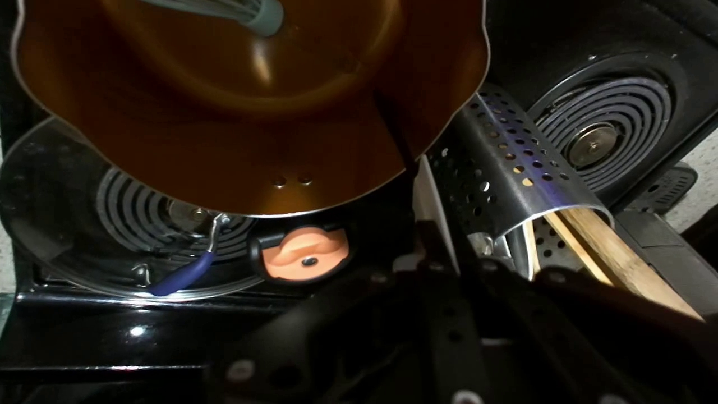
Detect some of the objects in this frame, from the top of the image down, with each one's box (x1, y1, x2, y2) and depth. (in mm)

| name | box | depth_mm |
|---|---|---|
| copper frying pan | [12, 0, 488, 216] | 352 |
| coil stove burner | [536, 77, 672, 192] | 493 |
| perforated metal utensil holder | [430, 84, 613, 240] | 336 |
| coil stove burner | [96, 168, 255, 264] | 433 |
| wooden utensil | [546, 208, 702, 320] | 320 |

